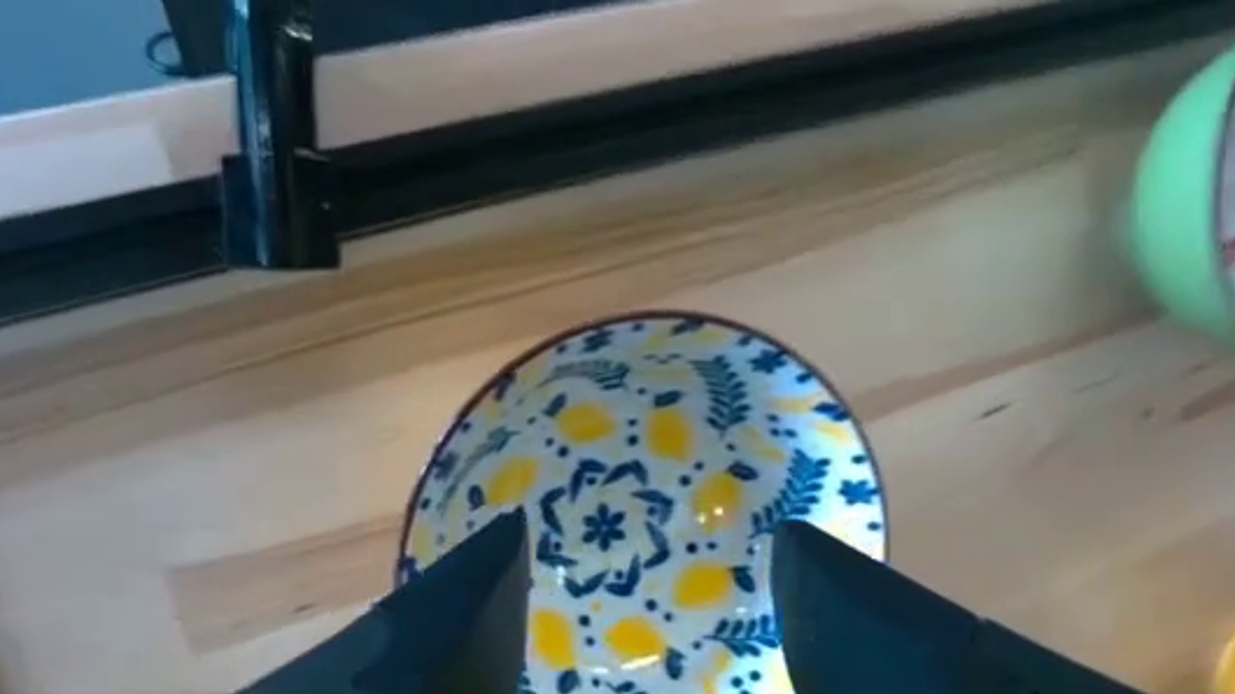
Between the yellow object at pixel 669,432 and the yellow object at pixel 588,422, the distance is 2.4 cm.
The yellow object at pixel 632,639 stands 1.8 cm high.
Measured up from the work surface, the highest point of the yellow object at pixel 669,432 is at 1.7 cm.
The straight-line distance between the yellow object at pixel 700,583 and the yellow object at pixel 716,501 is 2.5 cm.
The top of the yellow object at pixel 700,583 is 1.7 cm above the work surface.
